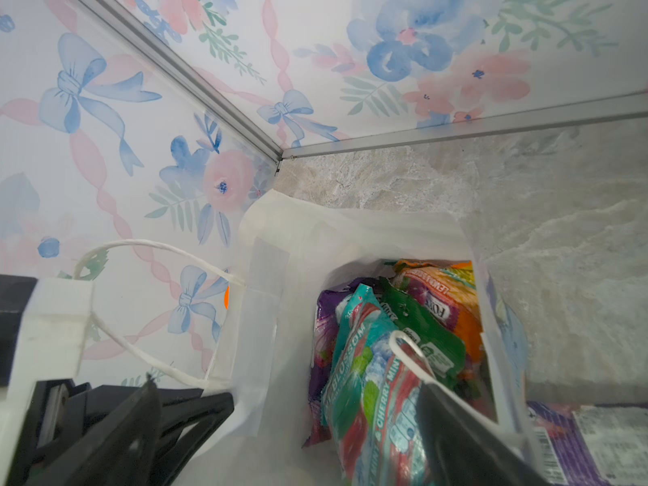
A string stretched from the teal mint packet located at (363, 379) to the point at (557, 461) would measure 7.0 inches.
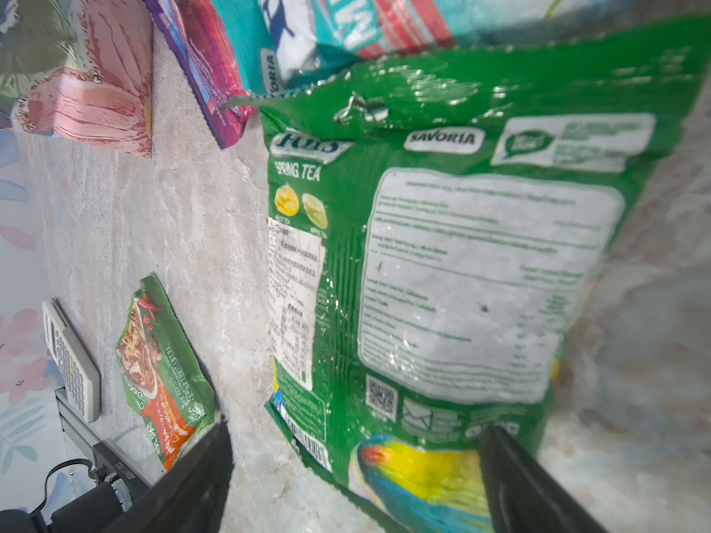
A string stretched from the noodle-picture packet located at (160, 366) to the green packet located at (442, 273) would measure 9.6 inches.
